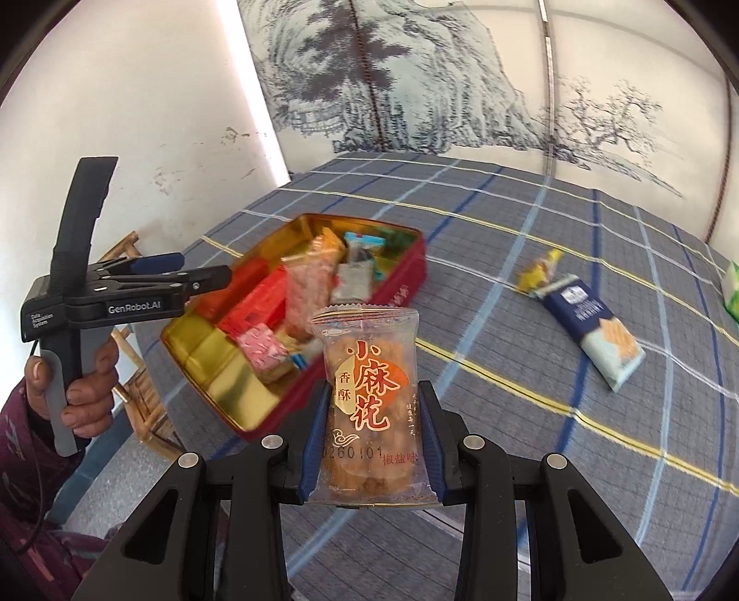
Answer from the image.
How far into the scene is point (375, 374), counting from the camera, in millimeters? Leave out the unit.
106
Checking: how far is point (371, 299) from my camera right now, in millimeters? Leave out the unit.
211
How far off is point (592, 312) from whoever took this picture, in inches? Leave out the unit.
7.9
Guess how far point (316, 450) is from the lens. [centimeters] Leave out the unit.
7.8
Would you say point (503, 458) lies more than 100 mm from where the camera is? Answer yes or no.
No
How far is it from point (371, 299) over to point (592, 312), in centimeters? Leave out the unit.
20.1
